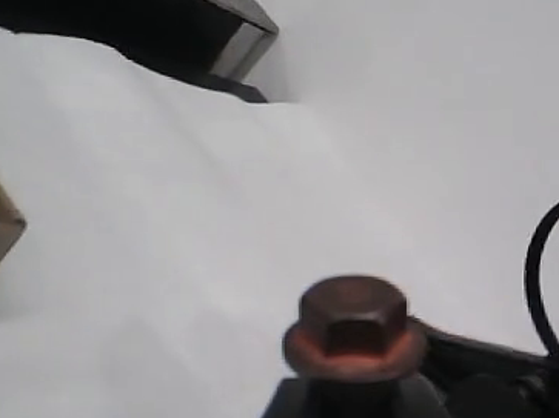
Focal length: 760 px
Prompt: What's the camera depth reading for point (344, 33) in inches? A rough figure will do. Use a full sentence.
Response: Relative to the camera, point (344, 33) sits at a depth of 32 inches.

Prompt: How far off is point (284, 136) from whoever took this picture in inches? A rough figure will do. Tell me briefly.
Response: From the lens, point (284, 136) is about 30 inches away.

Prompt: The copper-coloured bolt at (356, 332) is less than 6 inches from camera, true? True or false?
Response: true

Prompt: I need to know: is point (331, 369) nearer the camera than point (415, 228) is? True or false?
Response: true

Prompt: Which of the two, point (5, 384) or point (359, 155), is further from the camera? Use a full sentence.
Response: Depth comparison of point (5, 384) and point (359, 155): the farther is point (359, 155).

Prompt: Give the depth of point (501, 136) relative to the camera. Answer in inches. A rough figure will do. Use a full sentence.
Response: The distance between the camera and point (501, 136) comes out to 28 inches.

